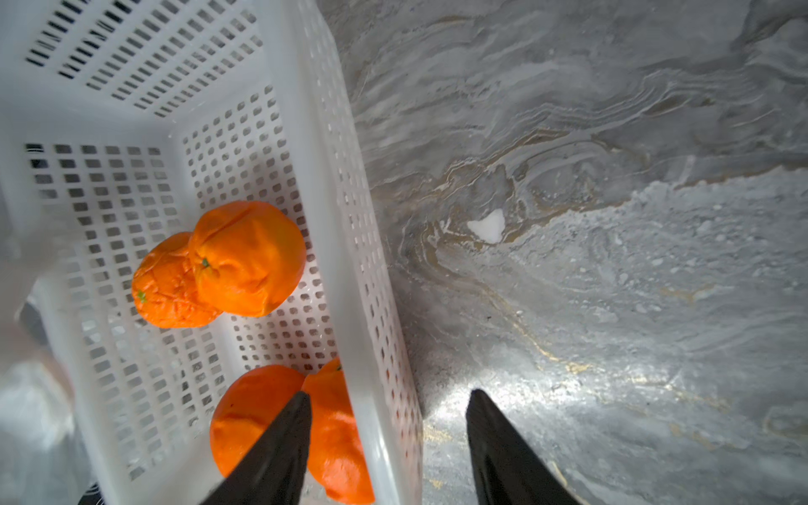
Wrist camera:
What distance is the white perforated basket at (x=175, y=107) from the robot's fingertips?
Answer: about 27.7cm
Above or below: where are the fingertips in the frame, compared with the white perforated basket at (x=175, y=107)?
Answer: below
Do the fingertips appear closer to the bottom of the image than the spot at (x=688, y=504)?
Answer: no
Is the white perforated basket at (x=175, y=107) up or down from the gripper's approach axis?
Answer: up
